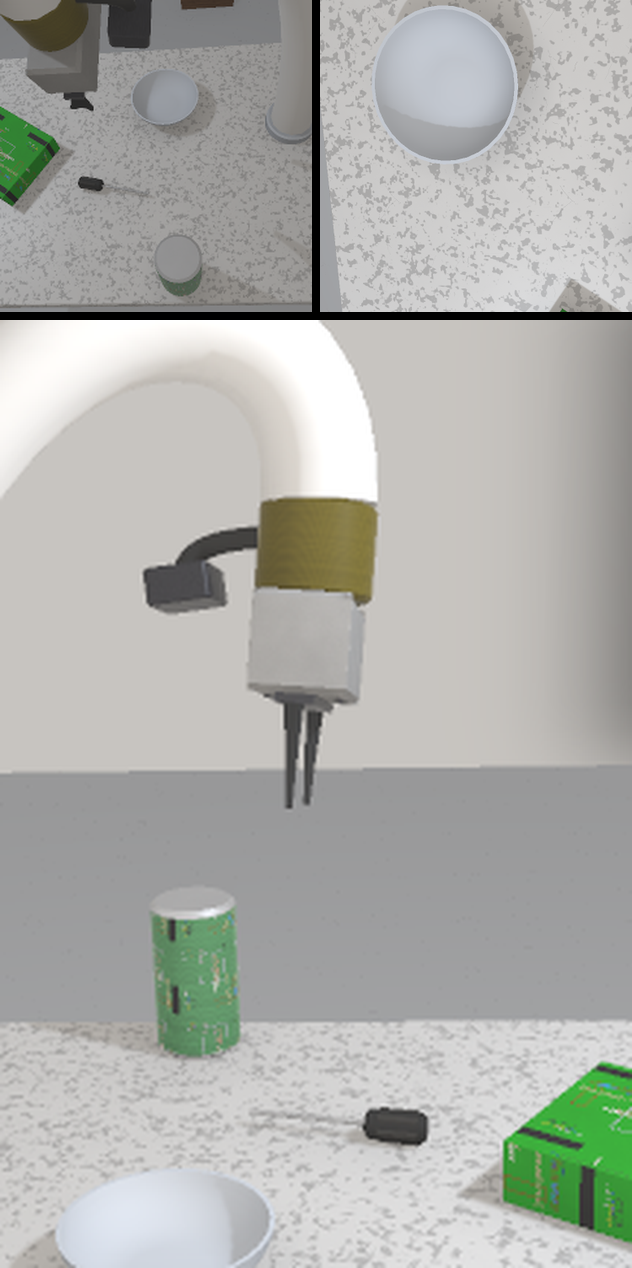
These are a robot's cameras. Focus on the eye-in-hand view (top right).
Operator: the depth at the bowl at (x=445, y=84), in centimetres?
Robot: It's roughly 39.7 cm from the lens.
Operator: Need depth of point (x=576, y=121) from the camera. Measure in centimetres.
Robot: That's 36.7 cm.
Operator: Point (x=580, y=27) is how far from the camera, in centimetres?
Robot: About 35.5 cm.
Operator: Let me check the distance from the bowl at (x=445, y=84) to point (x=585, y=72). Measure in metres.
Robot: 0.125 m
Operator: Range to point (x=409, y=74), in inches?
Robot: Roughly 15.8 in from the viewpoint.
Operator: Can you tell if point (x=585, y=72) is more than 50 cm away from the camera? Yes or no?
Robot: No
